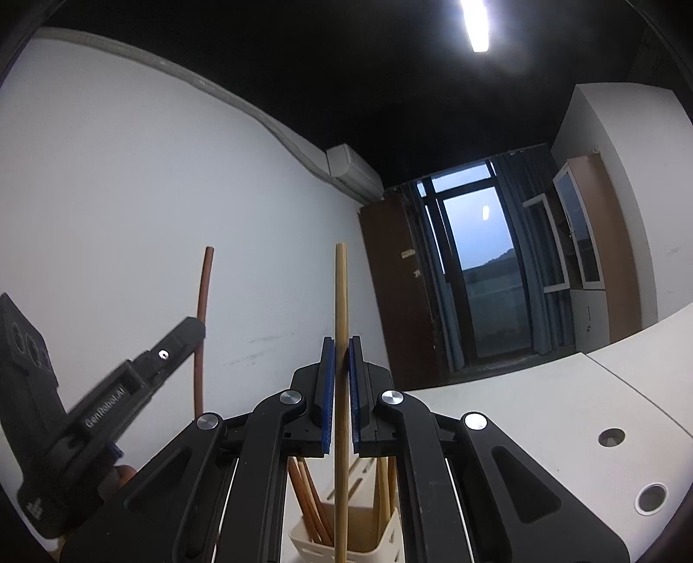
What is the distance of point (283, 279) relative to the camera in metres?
1.328

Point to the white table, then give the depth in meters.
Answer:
(541, 416), 0.400 meters

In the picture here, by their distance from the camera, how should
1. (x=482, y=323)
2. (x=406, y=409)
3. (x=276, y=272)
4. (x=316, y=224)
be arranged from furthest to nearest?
(x=482, y=323) → (x=316, y=224) → (x=276, y=272) → (x=406, y=409)

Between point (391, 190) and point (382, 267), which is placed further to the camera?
point (391, 190)

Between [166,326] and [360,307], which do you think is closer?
[166,326]

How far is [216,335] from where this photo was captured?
89.3cm

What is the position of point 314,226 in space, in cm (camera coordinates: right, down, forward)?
(-21.0, -39.4, 172.8)

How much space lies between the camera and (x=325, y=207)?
1924 millimetres

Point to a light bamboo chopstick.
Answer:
[341,321]

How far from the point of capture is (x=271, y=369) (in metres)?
1.097

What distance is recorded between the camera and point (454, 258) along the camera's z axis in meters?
3.062

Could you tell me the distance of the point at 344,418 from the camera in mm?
107

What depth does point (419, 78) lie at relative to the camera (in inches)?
59.37

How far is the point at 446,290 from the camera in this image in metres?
3.045

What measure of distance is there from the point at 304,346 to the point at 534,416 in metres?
1.115

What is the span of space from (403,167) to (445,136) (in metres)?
0.659

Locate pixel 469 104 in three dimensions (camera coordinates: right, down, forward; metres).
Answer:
(1.110, -1.637, 1.801)

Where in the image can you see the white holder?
(367, 539)

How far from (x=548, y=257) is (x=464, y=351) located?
1.540 meters

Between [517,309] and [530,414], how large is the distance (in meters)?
2.826
